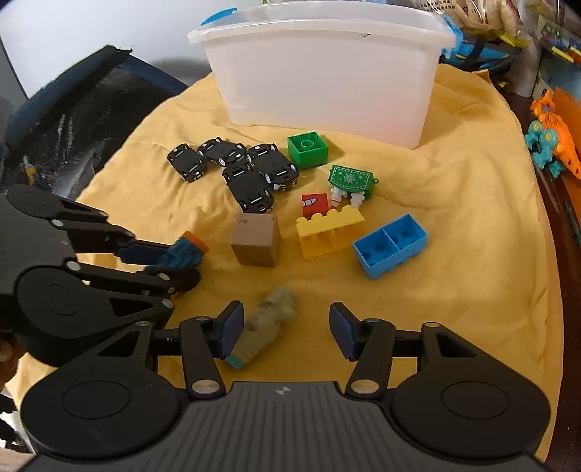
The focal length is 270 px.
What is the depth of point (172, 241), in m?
0.226
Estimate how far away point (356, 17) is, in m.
0.264
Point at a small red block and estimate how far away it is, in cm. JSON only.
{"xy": [314, 205], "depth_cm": 20.9}
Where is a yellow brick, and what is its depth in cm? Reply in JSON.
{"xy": [329, 231], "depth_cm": 18.8}
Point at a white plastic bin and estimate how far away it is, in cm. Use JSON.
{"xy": [327, 80], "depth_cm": 22.6}
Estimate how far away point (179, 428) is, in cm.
4.1
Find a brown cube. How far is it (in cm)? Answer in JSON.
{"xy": [256, 240], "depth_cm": 18.8}
